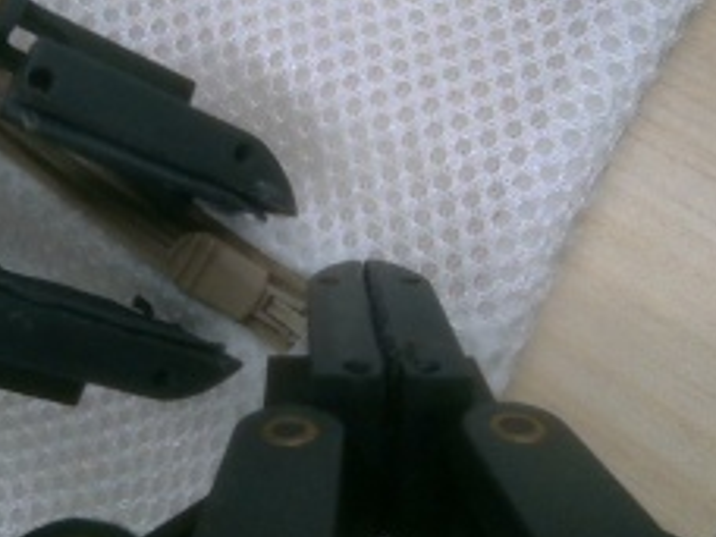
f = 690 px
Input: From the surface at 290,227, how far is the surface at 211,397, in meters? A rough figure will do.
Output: 0.03 m
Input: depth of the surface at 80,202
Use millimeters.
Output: 116 mm
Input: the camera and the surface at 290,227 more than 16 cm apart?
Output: no
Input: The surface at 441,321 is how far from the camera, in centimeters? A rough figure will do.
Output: 8 cm
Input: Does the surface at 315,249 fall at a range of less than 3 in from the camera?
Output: no
